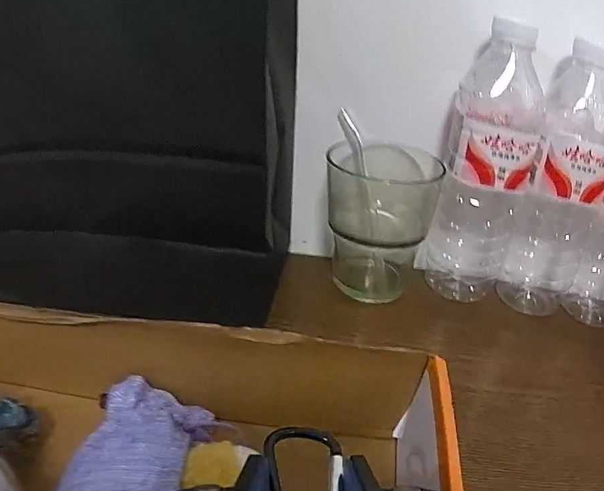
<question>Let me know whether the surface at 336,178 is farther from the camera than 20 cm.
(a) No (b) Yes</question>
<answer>b</answer>
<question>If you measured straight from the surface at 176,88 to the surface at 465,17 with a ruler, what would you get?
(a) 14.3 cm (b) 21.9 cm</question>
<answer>b</answer>
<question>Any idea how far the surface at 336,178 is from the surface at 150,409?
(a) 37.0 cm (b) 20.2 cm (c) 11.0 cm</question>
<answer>b</answer>
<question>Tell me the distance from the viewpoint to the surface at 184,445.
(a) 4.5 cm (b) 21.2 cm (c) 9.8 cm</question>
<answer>b</answer>
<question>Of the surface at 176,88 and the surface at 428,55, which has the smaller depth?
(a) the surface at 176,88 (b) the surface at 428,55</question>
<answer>a</answer>
